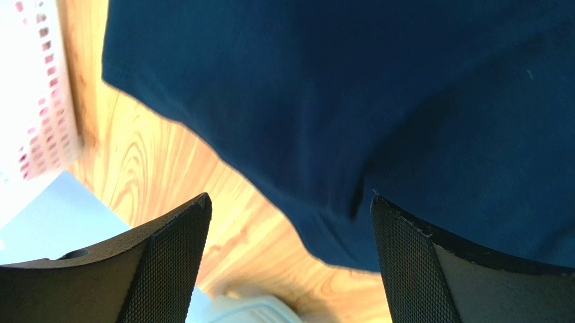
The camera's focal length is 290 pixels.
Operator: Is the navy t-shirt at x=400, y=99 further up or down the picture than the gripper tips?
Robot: up
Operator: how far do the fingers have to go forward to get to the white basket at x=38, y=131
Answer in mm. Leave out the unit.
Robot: 87
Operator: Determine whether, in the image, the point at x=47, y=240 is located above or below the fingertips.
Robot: below
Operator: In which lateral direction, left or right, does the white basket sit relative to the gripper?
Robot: left
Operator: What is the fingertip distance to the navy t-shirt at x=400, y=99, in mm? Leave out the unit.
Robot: 72
